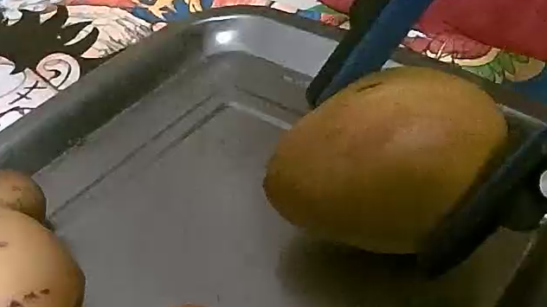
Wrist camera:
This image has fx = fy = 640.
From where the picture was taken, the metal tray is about 245 mm away.
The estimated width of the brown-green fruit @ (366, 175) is 61 mm.
